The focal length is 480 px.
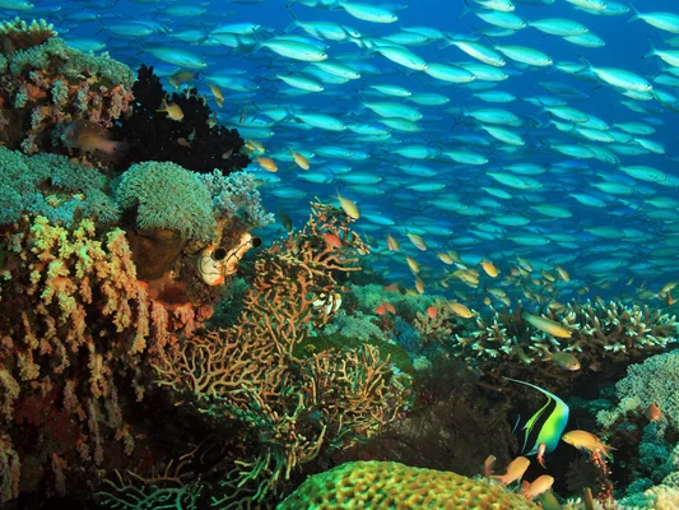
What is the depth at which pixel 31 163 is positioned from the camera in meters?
3.78

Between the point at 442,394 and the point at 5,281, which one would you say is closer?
the point at 5,281

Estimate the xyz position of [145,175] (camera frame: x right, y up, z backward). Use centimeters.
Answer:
(-148, 61, -374)

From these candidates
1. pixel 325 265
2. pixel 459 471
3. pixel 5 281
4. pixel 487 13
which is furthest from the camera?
pixel 487 13

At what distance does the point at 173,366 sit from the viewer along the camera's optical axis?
12.2 feet

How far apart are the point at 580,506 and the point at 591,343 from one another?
357 cm

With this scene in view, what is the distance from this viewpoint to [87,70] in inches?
183

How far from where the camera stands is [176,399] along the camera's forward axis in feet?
12.2

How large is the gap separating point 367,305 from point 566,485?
3.74 meters

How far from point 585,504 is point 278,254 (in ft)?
10.5

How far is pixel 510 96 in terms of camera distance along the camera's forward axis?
16913 mm

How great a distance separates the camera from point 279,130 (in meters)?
22.2

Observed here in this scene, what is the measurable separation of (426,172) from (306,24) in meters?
7.77

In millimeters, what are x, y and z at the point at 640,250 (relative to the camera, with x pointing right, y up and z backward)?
(15102, 223, -23668)

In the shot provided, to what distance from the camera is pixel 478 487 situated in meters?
2.69

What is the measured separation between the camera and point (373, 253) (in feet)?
50.5

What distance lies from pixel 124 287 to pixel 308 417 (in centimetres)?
163

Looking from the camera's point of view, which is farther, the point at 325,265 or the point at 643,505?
the point at 325,265

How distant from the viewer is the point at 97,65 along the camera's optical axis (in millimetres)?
4668

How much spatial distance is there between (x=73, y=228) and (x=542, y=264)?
740 inches

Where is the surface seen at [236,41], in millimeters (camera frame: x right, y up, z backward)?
(-3035, 6297, -14281)

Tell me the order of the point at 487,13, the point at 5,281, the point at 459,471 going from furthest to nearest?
the point at 487,13
the point at 459,471
the point at 5,281
